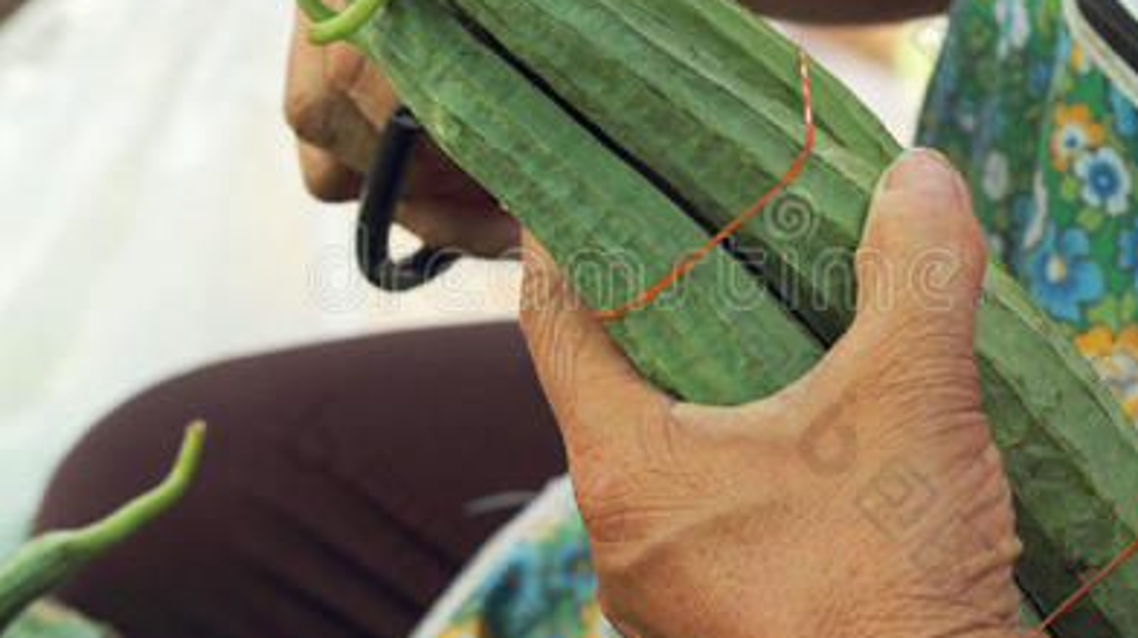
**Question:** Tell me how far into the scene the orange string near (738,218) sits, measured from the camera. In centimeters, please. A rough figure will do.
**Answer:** The depth is 64 cm.

